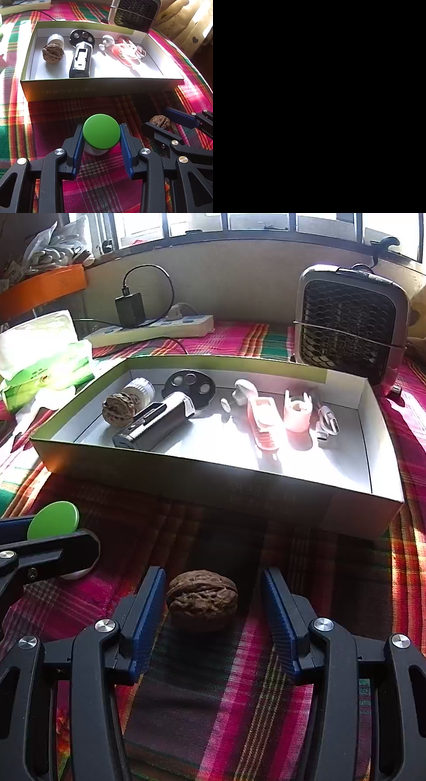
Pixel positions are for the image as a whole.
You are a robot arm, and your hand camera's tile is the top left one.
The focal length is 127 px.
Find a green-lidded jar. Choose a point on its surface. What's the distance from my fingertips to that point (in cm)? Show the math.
Where the fingertips would meet: pixel (101, 127), depth ≈ 13.1 cm
Green-lidded jar: pixel (101, 132), depth ≈ 10.3 cm
Ahead = object depth - fingertip depth = 10.3 - 13.1 = -2.8 cm
Right of the fingertips ≈ 0.0 cm
Down from the fingertips ≈ -0.4 cm
Straight-line distance = √(ahead² + right² + down²) = √((-2.8)² + 0.0² + (-0.4)²) = 2.8 cm
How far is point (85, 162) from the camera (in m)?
0.113
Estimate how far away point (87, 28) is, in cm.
22.1
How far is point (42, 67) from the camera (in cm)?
16.4
